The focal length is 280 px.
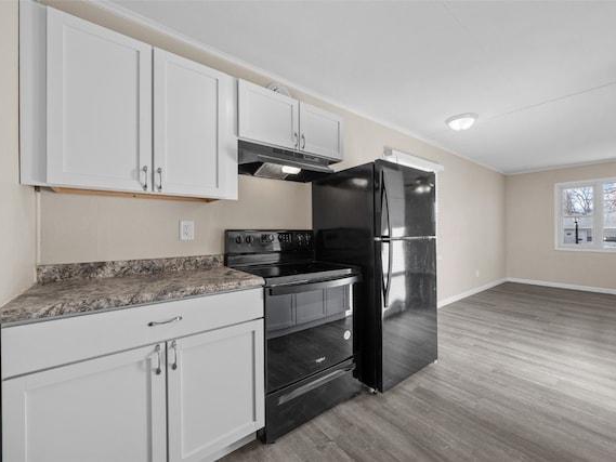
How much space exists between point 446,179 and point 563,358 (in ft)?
8.90

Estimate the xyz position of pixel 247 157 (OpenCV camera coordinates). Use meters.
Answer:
(-0.38, -0.47, 1.81)

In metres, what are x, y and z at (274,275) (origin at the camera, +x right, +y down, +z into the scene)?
(-0.20, 0.27, 1.69)

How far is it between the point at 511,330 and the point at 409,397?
81.9 inches

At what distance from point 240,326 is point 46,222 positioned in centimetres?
118

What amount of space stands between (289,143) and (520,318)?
12.6ft

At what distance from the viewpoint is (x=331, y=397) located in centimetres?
188

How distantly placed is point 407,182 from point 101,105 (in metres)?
1.96

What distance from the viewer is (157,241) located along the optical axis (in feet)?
6.08

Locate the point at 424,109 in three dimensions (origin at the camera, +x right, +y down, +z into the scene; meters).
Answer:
(1.26, -1.30, 2.93)

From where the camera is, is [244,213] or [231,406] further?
[244,213]

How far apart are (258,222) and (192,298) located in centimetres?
100

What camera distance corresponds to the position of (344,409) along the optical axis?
1.90 metres

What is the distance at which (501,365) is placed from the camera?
94.3 inches

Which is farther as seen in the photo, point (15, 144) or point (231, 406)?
point (231, 406)

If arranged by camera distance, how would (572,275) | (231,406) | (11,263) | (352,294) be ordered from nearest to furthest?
(11,263) < (231,406) < (352,294) < (572,275)

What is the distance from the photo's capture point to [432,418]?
1.76m

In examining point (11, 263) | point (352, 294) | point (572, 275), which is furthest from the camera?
point (572, 275)

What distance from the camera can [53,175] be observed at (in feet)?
4.31

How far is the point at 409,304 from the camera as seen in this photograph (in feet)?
7.24

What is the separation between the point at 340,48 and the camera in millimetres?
1969

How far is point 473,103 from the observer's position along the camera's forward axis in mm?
2745

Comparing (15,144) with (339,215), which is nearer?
(15,144)
